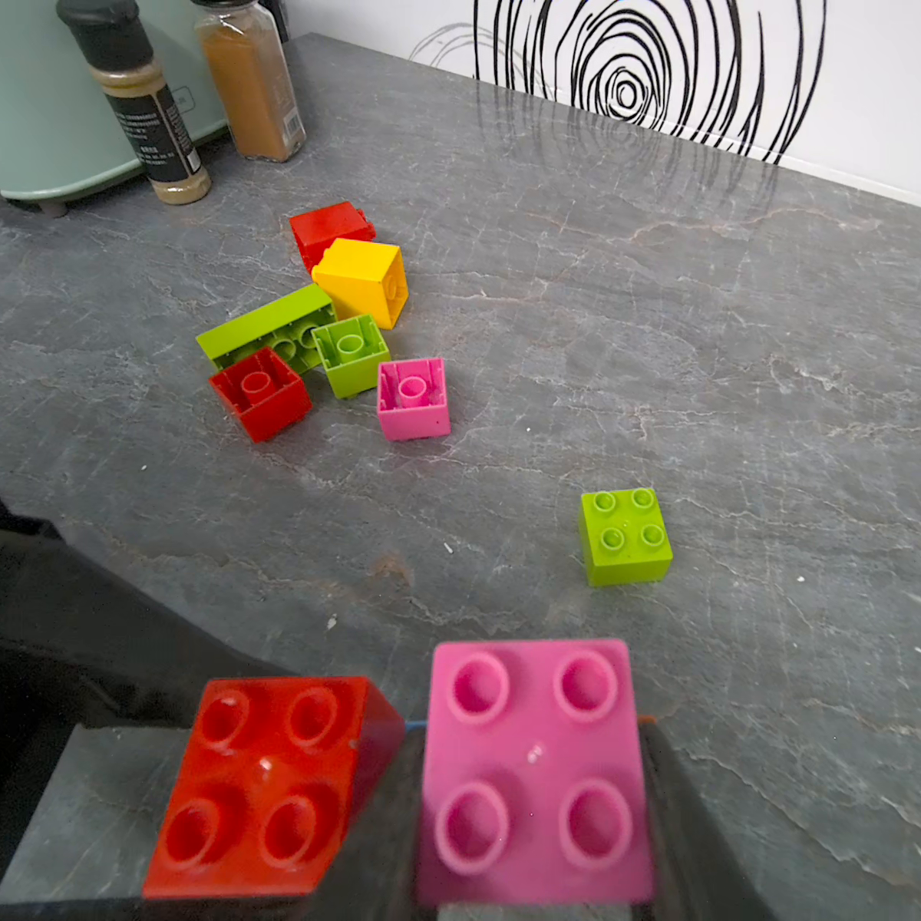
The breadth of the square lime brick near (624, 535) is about 33 mm.
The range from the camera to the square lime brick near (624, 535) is 207 mm.
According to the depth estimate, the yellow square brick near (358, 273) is 283 mm from the camera.
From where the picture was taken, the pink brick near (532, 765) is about 72 mm away.
